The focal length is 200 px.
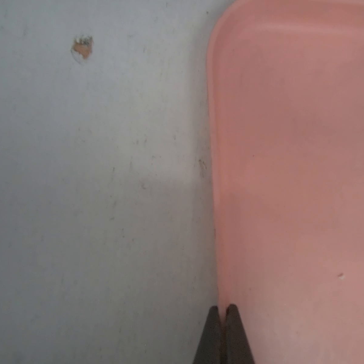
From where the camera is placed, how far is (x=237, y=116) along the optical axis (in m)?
0.107

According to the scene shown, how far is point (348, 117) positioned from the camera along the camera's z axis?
0.103m

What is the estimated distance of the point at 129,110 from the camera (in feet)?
0.353

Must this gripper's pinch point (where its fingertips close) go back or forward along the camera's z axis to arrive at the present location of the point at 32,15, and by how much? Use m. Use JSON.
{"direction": "forward", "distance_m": 0.023}

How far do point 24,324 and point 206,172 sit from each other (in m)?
0.105

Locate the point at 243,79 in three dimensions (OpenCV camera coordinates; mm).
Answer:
(34, -52, 109)

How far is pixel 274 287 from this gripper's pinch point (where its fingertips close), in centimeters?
3.5

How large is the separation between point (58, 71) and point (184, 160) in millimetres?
75

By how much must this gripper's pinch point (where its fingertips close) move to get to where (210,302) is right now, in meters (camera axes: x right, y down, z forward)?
(0.002, 0.003, 0.007)

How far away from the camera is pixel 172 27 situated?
0.113 m

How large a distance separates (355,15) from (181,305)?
0.170 meters

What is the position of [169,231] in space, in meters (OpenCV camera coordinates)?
(-0.005, 0.024, 0.104)

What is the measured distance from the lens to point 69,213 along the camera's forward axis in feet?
0.340

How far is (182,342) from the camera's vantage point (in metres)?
0.097

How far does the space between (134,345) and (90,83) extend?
0.397 ft

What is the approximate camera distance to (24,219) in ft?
0.341

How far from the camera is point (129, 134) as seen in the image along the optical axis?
4.20 inches

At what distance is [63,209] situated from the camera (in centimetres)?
10.4

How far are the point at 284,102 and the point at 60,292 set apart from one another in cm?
14.2

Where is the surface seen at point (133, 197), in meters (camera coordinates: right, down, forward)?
(-0.023, 0.007, 0.104)

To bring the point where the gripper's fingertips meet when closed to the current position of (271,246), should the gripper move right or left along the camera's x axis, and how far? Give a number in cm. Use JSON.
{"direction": "right", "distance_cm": 3.4}
